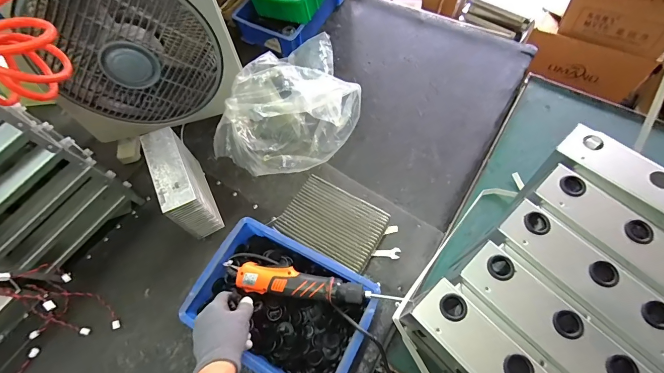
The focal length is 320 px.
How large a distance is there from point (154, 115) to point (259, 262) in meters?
0.425

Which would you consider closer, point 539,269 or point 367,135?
point 539,269

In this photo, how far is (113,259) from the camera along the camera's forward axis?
708 mm

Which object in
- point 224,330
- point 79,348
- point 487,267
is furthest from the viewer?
point 79,348

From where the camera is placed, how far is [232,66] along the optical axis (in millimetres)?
682

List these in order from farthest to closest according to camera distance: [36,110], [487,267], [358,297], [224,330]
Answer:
[36,110] > [358,297] > [224,330] > [487,267]

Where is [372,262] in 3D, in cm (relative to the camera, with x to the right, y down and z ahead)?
(8.2, 15.2, 64.3)

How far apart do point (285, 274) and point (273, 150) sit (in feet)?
0.958

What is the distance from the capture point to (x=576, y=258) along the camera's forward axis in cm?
38.3

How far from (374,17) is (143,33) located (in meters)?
0.634

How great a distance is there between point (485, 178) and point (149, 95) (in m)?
0.743

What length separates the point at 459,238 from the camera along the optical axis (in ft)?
2.151

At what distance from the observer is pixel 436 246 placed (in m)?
0.642

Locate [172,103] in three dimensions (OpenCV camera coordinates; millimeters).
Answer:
(-351, -182, 705)

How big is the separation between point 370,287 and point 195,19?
56.8 centimetres

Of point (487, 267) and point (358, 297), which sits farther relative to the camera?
point (358, 297)

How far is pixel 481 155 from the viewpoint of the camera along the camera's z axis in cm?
72.7

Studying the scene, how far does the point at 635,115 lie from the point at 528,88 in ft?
0.753

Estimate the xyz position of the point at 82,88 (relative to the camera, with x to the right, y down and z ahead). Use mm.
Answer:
(-493, -194, 633)

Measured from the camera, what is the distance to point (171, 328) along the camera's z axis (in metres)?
0.622

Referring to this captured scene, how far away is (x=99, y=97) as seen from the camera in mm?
666

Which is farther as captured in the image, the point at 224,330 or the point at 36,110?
the point at 36,110

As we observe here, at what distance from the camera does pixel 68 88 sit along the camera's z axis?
0.641m
